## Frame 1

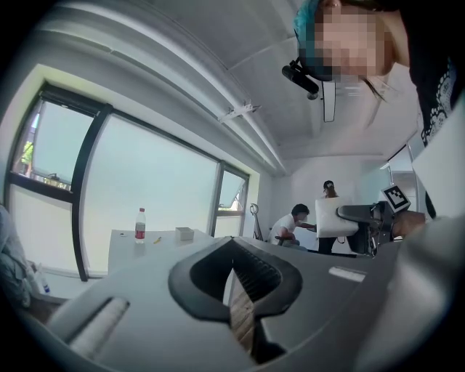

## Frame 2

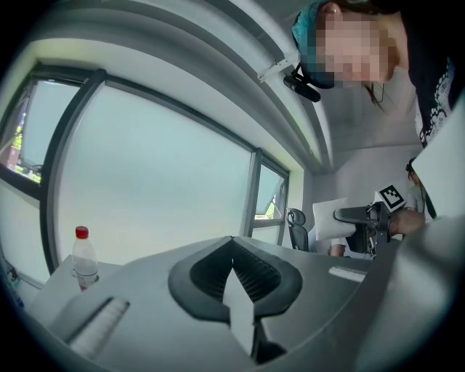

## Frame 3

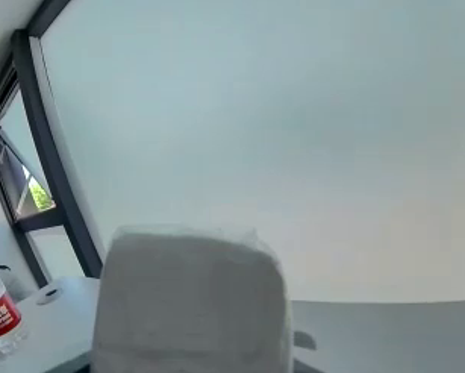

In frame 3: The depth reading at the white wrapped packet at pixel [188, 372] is 0.06 m.
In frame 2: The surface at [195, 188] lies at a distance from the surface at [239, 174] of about 0.52 m.
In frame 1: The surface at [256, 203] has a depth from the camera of 2.26 m.
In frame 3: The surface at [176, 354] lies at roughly 0.06 m from the camera.
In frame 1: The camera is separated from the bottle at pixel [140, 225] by 0.54 m.
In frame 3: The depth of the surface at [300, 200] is 0.59 m.
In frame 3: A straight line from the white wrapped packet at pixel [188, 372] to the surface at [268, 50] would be 0.62 m long.
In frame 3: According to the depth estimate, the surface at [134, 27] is 0.63 m from the camera.
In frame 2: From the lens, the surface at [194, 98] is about 0.66 m away.
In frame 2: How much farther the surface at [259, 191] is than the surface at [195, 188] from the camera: 0.76 m.
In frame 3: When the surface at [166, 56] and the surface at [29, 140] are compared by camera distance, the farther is the surface at [29, 140].
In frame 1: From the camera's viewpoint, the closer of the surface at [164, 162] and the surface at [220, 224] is the surface at [164, 162].
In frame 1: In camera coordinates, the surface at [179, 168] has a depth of 1.34 m.
